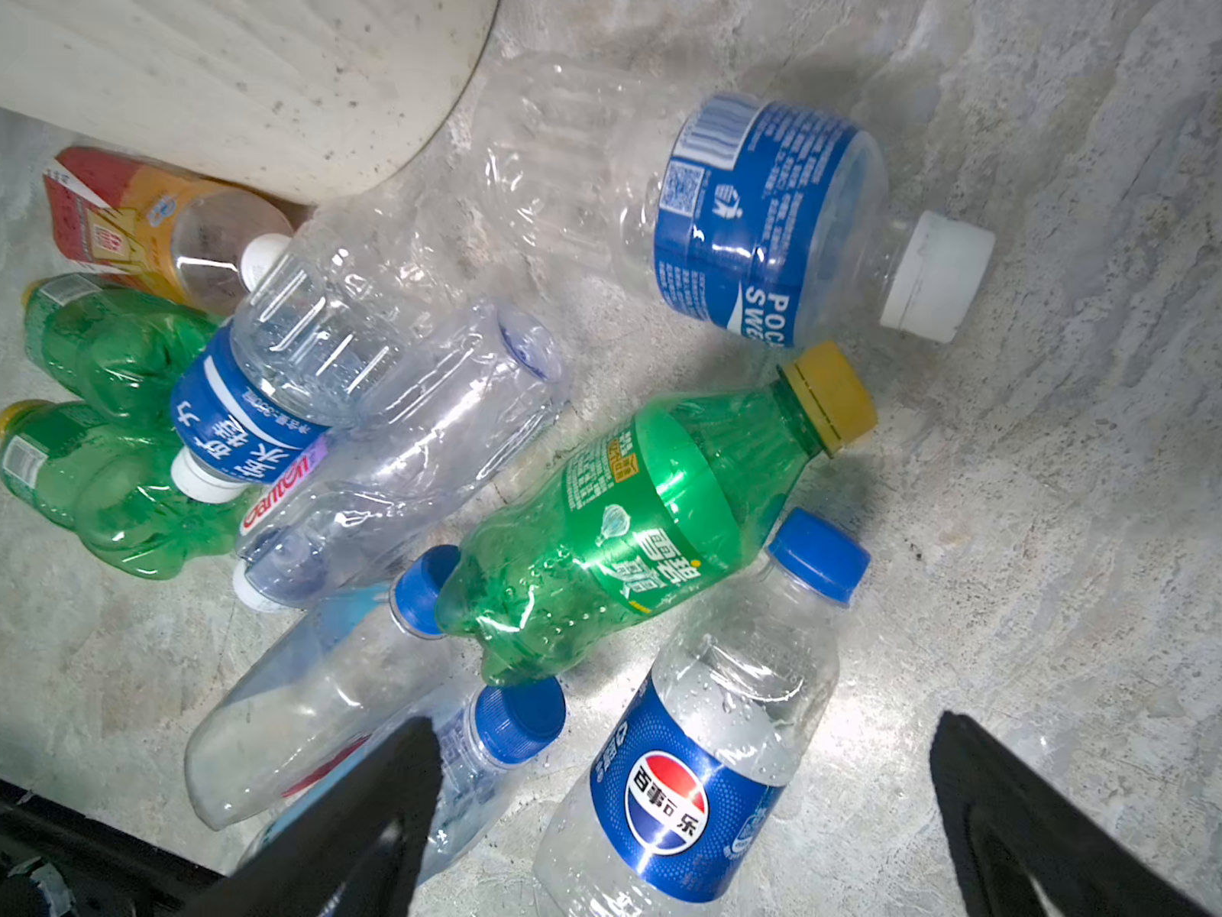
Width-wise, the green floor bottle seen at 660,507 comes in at 2 inches.
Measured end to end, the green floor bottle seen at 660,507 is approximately 6 inches.
